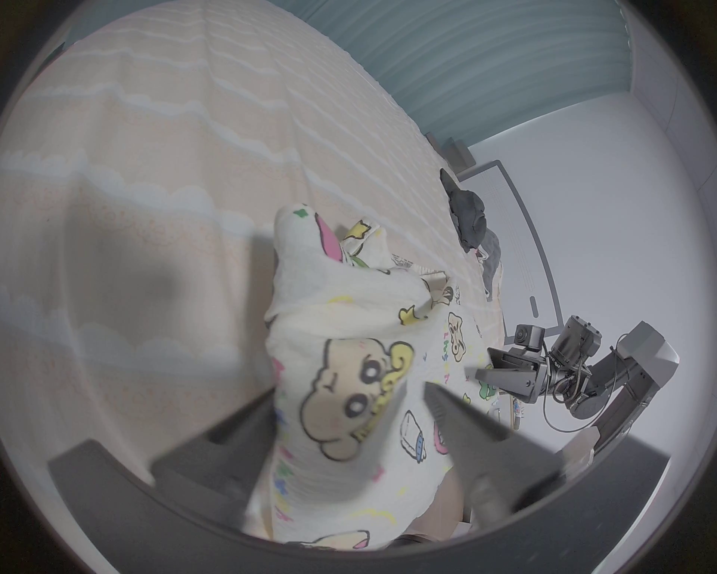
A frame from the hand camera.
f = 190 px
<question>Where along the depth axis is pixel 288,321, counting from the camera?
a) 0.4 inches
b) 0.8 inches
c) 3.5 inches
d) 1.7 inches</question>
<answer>c</answer>
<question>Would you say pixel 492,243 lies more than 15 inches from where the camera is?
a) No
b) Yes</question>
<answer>b</answer>
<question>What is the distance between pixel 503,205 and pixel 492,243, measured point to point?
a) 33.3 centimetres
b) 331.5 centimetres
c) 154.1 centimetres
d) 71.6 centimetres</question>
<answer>d</answer>
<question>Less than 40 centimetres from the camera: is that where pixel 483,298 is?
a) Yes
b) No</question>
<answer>b</answer>
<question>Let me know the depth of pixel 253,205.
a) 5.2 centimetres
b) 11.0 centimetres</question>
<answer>b</answer>
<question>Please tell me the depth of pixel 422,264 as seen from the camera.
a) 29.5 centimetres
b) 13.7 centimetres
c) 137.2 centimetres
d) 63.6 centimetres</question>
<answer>a</answer>
